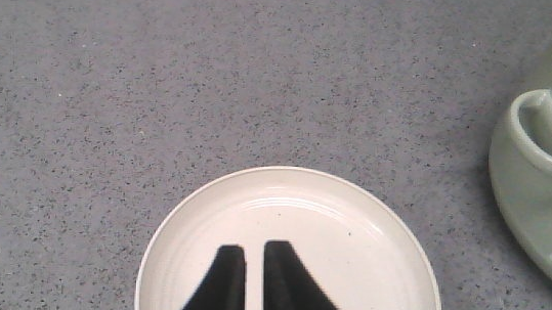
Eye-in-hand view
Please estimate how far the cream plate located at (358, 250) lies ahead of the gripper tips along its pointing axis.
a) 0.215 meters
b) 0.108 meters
a
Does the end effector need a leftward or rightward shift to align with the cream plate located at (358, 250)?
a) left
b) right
b
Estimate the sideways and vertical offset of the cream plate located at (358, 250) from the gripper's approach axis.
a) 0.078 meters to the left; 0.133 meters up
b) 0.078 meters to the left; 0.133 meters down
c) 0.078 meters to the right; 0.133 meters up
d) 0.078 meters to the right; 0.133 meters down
d
